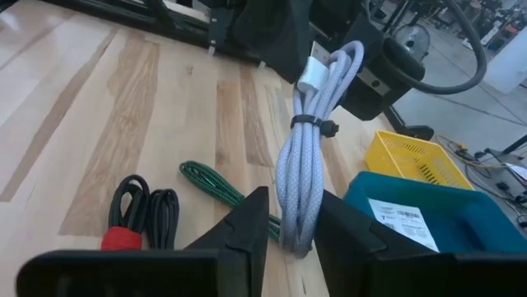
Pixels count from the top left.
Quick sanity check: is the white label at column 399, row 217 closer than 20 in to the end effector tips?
Yep.
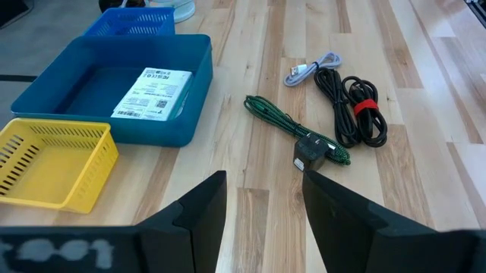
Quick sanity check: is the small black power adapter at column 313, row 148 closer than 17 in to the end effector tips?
Yep.
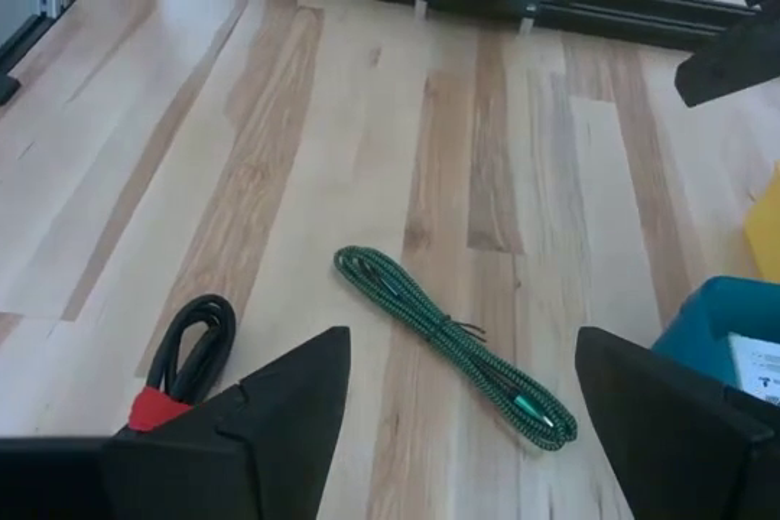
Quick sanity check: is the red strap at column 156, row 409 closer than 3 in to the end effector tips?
Nope.
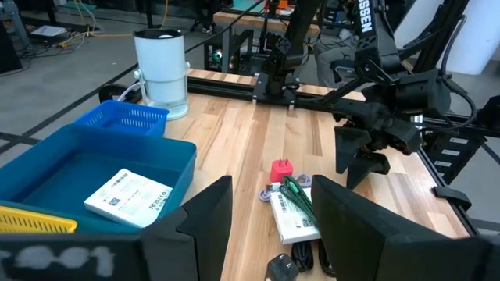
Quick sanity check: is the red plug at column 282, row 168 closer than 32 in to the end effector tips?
Yep.
